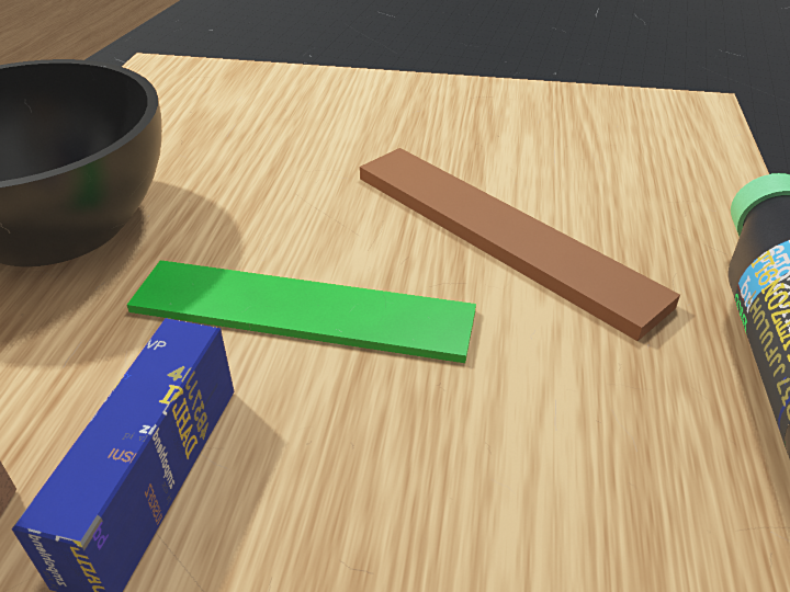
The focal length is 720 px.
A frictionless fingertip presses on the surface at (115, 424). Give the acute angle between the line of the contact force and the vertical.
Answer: 0°.
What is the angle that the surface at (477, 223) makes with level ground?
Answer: 0°.
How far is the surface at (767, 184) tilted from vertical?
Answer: 64°.
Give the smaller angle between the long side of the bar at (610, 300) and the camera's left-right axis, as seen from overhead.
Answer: 47°.
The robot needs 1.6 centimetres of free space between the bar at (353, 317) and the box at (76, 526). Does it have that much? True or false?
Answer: True.
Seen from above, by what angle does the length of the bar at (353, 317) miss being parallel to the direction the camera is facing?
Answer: 78°.
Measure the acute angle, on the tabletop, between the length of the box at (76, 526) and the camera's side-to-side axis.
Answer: 76°.
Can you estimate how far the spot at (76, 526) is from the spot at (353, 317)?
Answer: 12.8 centimetres.
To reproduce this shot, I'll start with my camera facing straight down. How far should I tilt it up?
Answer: 49°.
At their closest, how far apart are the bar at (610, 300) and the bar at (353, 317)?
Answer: 3.2 centimetres.
